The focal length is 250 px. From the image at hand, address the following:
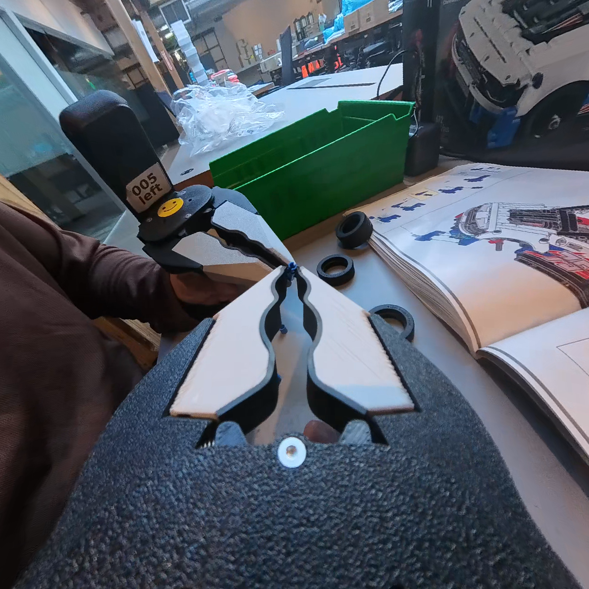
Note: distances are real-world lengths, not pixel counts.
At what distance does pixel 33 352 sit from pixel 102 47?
7295 millimetres

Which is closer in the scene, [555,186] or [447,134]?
[555,186]

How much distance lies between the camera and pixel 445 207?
11.15 inches

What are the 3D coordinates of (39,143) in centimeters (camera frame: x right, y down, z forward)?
(-328.9, -194.6, 318.3)

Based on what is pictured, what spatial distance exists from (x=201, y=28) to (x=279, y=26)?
58.66 inches

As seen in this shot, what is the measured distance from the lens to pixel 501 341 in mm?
171

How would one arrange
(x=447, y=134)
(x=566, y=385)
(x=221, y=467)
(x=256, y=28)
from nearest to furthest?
1. (x=221, y=467)
2. (x=566, y=385)
3. (x=447, y=134)
4. (x=256, y=28)

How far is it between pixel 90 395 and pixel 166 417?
26.8 centimetres

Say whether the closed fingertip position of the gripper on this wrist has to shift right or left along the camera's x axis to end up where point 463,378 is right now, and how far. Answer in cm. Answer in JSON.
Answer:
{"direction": "right", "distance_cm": 12.3}

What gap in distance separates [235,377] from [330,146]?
1.072 ft

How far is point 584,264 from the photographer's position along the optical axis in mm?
173

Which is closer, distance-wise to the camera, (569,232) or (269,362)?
(269,362)

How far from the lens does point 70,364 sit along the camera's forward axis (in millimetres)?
255

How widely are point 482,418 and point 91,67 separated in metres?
7.179

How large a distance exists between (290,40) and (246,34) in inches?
146.63

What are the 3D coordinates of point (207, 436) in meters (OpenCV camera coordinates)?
(-0.021, 0.034, 0.059)

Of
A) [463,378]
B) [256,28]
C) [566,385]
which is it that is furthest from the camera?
[256,28]

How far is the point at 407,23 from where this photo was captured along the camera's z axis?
1.197 ft

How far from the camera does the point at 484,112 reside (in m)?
0.322

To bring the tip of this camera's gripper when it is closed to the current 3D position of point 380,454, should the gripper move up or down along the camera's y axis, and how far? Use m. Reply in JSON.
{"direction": "down", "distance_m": 0.047}

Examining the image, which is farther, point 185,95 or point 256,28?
point 256,28

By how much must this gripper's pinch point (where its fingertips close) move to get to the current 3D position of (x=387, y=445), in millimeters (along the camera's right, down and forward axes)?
(22, 49, -96)

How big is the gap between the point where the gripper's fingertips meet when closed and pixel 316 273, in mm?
159

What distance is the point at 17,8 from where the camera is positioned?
10.969 ft

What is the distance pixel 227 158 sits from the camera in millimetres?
461

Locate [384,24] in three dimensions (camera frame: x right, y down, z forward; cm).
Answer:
(84.2, -253.4, 231.8)

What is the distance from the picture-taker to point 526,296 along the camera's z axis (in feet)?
0.576
